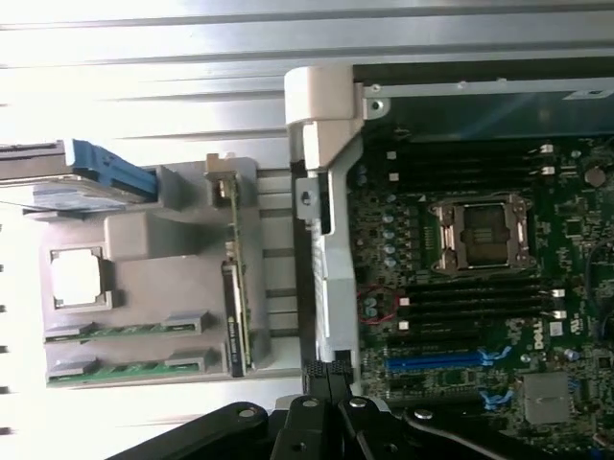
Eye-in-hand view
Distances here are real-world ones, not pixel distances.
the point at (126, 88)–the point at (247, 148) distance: 0.138 meters.
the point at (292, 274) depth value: 0.376 meters.
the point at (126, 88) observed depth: 0.378 meters.
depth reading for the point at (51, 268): 0.362 meters.
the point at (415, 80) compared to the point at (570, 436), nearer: The point at (415, 80).
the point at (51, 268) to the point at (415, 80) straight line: 0.364 meters.
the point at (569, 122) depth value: 0.319 meters.
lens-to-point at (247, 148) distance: 0.378 meters.
